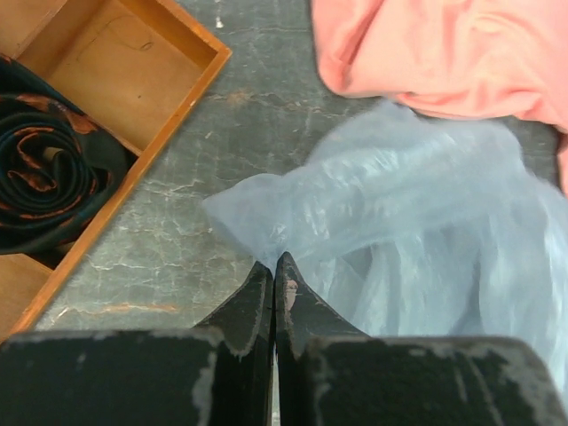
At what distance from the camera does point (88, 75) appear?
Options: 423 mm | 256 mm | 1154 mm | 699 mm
256 mm
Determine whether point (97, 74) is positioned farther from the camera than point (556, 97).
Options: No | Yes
No
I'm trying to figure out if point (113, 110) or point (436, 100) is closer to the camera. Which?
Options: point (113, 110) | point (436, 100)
point (113, 110)
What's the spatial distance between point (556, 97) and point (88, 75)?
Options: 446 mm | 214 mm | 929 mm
446 mm
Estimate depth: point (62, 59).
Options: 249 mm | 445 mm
249 mm
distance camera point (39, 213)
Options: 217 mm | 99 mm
217 mm
